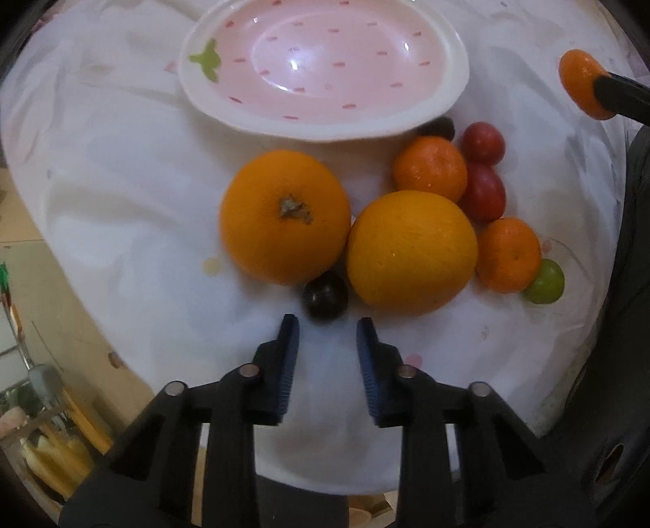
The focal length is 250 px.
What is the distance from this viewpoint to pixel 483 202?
0.395 feet

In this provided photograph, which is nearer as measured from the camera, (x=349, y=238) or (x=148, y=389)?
(x=349, y=238)

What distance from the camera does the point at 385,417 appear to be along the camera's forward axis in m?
0.06

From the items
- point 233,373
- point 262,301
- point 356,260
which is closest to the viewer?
point 233,373

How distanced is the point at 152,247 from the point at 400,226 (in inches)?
5.02

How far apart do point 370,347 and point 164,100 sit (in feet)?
0.65

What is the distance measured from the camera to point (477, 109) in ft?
0.44

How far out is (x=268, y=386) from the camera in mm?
73

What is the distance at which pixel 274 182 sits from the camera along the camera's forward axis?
0.299 feet

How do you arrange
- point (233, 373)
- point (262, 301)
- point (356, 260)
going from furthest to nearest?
point (262, 301)
point (356, 260)
point (233, 373)

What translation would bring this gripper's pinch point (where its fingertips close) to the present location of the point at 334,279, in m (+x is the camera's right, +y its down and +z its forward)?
(0.004, -0.026, -0.006)

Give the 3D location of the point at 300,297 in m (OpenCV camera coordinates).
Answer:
(-0.014, 0.019, 0.128)

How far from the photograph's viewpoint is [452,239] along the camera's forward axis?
0.09 m

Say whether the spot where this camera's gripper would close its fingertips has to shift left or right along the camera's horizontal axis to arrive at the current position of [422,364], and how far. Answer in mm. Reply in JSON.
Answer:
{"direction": "right", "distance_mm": 55}

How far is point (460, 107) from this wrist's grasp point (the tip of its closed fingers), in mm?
171

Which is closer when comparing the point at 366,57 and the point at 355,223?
the point at 355,223

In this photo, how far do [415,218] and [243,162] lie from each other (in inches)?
3.81

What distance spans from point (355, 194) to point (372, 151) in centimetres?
2.8

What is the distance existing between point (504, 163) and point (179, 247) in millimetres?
214

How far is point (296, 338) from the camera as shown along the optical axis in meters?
0.11

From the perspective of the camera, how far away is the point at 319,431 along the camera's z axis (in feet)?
0.39

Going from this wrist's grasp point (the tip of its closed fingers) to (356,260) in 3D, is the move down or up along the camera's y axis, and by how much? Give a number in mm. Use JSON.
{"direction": "up", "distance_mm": 35}

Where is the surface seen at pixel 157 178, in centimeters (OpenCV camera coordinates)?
(-10.1, -4.9, 11.9)

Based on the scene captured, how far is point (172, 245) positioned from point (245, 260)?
0.05 meters

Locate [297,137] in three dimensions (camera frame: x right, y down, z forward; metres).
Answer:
(-0.014, -0.058, 0.107)

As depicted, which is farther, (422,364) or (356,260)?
(422,364)

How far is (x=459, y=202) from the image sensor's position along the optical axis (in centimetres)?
13.3
